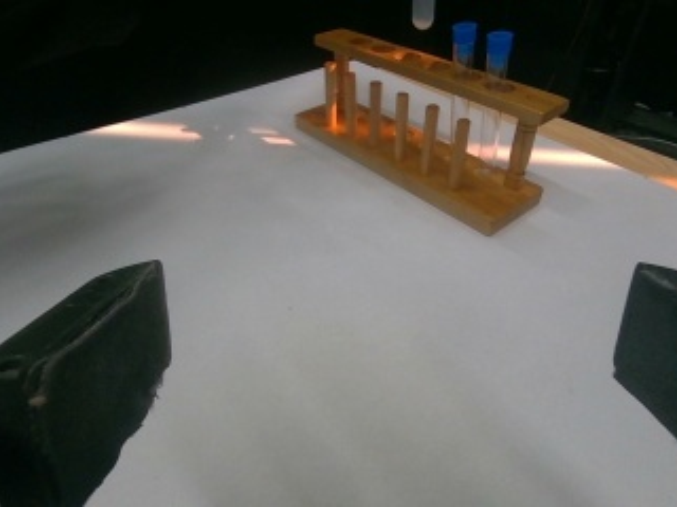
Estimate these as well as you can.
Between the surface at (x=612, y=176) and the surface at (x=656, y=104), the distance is 192 cm.
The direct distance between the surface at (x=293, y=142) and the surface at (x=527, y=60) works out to 128 cm.
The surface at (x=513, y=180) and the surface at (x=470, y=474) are 22 cm apart.
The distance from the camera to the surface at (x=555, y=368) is 25 cm.
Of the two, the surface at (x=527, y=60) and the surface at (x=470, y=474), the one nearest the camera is the surface at (x=470, y=474).
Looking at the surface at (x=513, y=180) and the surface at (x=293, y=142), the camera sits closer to the surface at (x=513, y=180).
